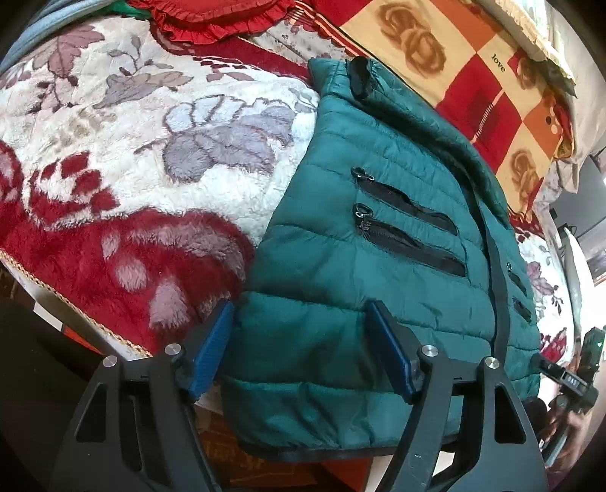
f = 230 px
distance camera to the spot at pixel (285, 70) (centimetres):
32.8
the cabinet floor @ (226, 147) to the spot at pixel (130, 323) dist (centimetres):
no cabinet floor in view
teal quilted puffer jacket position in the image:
(379, 235)
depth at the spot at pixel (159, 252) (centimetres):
11.8
